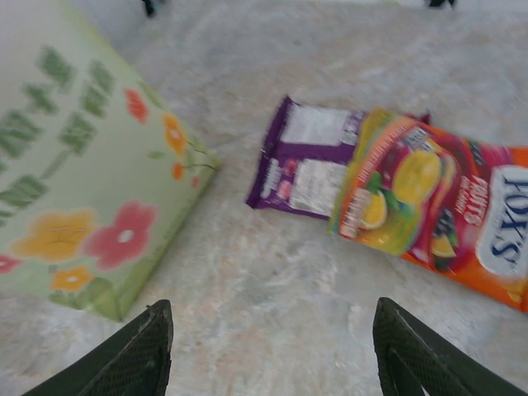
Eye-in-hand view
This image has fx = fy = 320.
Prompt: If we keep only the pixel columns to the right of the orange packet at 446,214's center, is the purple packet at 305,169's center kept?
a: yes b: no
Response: b

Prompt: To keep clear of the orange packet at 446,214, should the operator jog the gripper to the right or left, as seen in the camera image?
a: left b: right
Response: a

